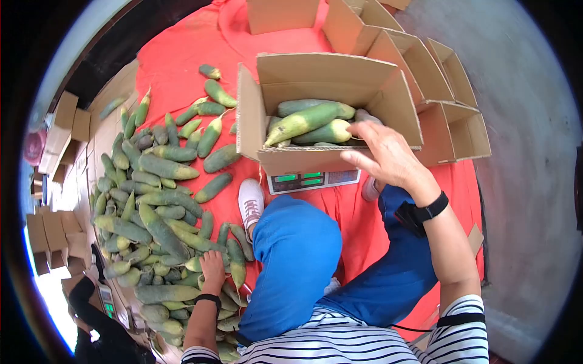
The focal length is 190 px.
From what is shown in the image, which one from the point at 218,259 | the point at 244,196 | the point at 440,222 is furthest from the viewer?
the point at 244,196

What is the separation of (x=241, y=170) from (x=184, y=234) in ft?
1.02

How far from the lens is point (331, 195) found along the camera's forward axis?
0.68 metres

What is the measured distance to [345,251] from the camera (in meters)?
0.67

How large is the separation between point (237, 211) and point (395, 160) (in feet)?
1.88

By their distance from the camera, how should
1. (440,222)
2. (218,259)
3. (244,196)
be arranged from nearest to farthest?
(440,222) → (218,259) → (244,196)

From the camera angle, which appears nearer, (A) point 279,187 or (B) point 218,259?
(B) point 218,259

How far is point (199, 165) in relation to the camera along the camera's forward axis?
2.106 ft

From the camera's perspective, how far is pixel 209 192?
60.7 cm

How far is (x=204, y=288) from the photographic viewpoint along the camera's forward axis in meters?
0.41

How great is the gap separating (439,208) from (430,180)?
44 millimetres

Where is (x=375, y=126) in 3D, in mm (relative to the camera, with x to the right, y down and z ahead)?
(111, -99, 268)

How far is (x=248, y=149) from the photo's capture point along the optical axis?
0.30 m

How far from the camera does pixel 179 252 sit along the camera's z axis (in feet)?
1.57

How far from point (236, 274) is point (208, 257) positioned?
0.12m

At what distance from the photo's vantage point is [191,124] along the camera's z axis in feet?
2.03

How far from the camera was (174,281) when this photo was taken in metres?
0.53

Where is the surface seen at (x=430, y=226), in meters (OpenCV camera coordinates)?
(0.192, 0.057, 0.235)

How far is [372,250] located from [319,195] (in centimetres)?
29.0

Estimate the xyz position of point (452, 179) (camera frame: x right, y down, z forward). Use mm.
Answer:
(740, -49, 721)

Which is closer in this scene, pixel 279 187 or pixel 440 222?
pixel 440 222

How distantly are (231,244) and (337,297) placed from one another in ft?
1.35
